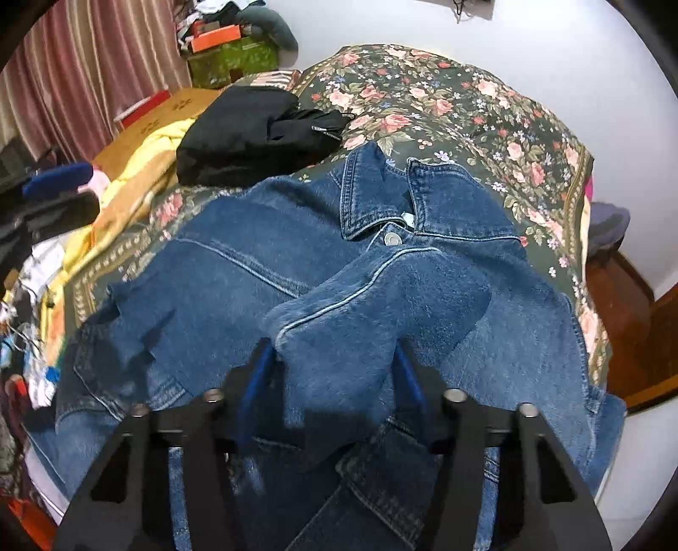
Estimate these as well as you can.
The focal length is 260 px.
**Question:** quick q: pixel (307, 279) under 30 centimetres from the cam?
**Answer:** yes

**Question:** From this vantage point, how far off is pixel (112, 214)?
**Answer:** 34.4 centimetres

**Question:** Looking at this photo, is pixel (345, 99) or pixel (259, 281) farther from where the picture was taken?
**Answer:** pixel (345, 99)

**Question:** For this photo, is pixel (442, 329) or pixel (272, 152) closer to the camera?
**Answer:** pixel (442, 329)

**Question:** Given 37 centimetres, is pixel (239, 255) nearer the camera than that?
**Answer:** yes

